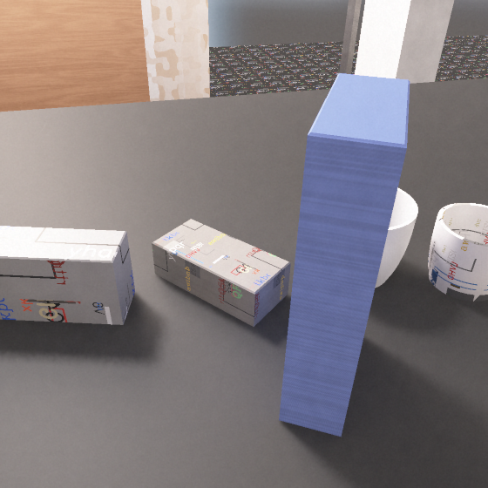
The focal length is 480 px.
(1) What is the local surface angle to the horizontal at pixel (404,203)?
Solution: 89 deg
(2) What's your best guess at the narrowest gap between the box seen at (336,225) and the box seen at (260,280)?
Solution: 2 cm
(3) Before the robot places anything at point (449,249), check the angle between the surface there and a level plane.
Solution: 89 deg
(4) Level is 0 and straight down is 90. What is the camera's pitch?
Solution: 35 deg
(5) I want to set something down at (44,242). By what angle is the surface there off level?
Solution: 0 deg
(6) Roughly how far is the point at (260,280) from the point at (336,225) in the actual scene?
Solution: 12 cm
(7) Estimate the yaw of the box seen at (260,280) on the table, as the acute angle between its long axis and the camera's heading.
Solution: 54 deg
